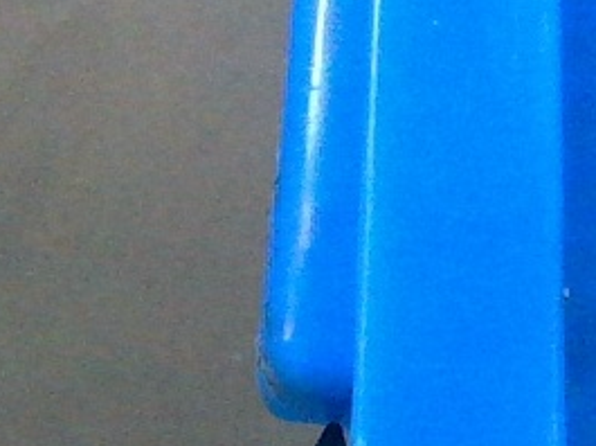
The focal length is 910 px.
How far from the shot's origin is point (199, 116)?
559 mm

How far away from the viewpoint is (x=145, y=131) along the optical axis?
0.55 meters

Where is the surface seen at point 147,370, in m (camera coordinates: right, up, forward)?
(-0.071, -0.070, 0.429)

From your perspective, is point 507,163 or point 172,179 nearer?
point 507,163

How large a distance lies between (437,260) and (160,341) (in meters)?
0.39

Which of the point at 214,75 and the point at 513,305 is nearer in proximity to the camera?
the point at 513,305

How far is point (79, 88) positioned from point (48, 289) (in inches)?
6.39

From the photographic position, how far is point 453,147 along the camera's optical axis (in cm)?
7.0

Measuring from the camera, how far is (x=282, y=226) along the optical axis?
81 millimetres

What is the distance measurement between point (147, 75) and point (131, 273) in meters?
0.17

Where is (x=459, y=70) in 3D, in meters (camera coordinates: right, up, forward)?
(0.013, 0.012, 0.071)

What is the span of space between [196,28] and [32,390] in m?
0.29

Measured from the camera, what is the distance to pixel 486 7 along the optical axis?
7.3cm

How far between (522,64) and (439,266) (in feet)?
0.06

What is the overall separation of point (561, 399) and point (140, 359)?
38.5 centimetres

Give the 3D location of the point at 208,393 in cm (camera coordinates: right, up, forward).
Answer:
(-4.1, -7.9, 42.0)

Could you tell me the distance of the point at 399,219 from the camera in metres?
0.07

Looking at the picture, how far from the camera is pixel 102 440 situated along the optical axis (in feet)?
1.33

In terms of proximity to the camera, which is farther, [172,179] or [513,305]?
[172,179]

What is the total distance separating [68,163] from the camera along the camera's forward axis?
1.740ft

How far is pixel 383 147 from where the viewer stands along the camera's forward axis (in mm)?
70
